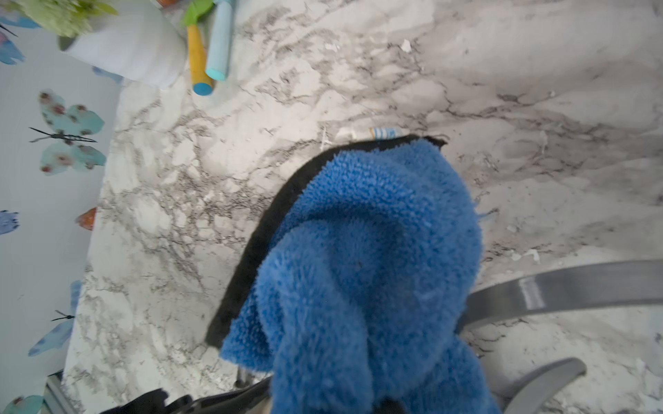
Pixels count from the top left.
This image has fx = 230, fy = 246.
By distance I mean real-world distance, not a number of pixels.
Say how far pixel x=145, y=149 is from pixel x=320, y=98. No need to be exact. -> 36 centimeters
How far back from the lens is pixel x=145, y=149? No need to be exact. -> 41 centimeters
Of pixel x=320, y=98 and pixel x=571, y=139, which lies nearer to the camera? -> Pixel x=571, y=139
